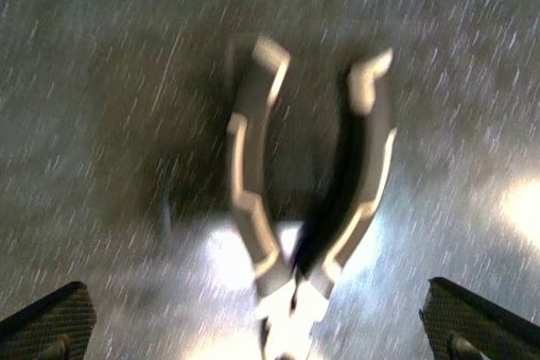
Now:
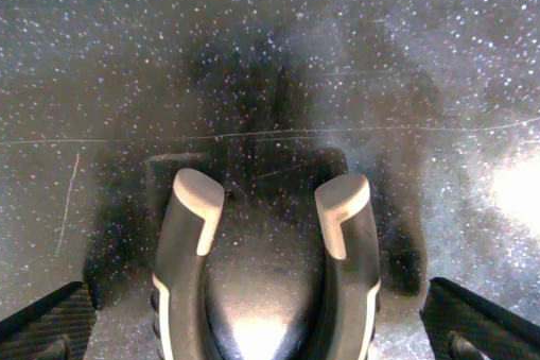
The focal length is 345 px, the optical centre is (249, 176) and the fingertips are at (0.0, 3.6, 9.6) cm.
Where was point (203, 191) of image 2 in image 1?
[277, 50]
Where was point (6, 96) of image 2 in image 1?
out of view
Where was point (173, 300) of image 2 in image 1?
[250, 127]
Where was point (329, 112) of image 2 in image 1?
[364, 6]
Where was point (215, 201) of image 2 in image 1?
[284, 60]
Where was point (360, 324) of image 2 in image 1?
[380, 159]
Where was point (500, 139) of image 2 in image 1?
[483, 38]
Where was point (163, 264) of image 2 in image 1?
[244, 101]
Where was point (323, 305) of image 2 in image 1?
[350, 159]
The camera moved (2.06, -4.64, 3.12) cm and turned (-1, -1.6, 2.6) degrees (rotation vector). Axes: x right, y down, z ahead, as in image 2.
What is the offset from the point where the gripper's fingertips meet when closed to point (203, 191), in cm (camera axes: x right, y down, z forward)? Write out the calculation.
Match in image 1: (277, 50)
Lens distortion: small
With the camera's turn undone = (277, 50) rotated by (1, 1.6, -2.6) degrees = (281, 41)
Disparity in y = 41 − 191 = -150 px
Pixels from centre = 41 − 176 = -135 px
Depth = (focal length × move down − pixels from centre × move ahead) / disparity = (345 × (-4.64) − (-135) × 3.12) / (-150) = (-1600.8 − (-421.2)) / (-150) = -1179.6 / (-150) = 7.9 cm
Right of the camera = (x − centre x) × depth / focal length = (203 − 249) × 7.9 / 345 = -1.1 cm
Down from the camera = (y − centre y) × depth / focal length = (191 − 176) × 7.9 / 345 = 0.3 cm
Offset = (right, down, depth) − fingertips = (-1.1, 0.3, 7.9) − (0.0, 3.6, 9.6) = (-1.1, -3.3, -1.7) cm
If I closed now, would that point be between the fingertips? no
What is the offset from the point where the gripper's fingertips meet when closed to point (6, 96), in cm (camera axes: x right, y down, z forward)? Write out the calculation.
Match in image 1: out of view, so can't triangulate
Depth ≈ 8.2 cm
Right of the camera = (x − centre x) × depth / focal length = (6 − 249) × 8.2 / 345 = -5.8 cm
Down from the camera = (y − centre y) × depth / focal length = (96 − 176) × 8.2 / 345 = -1.9 cm
Offset = (right, down, depth) − fingertips = (-5.8, -1.9, 8.2) − (0.0, 3.6, 9.6) = (-5.8, -5.5, -1.4) cm
If I closed now, would that point be between the fingertips? no
